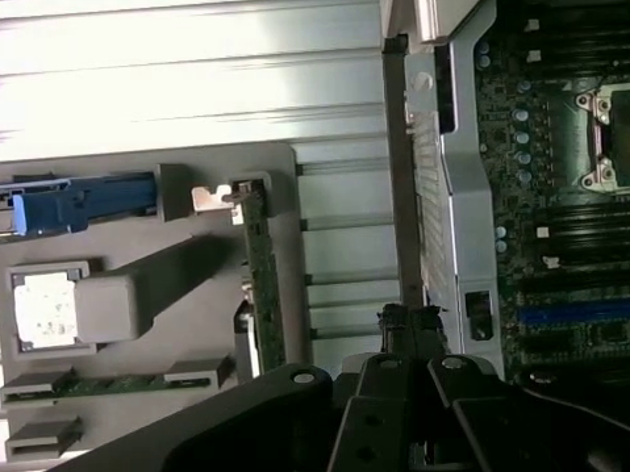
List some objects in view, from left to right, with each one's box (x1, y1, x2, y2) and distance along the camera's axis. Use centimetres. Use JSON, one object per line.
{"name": "gray plastic block", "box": [0, 367, 75, 404], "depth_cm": 34.2}
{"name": "gray plastic block", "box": [5, 417, 83, 461], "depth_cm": 34.0}
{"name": "silver CPU chip", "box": [9, 262, 96, 358], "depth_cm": 34.8}
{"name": "gray plastic block", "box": [154, 163, 193, 222], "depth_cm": 34.1}
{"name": "gray plastic block", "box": [164, 356, 233, 390], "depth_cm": 34.7}

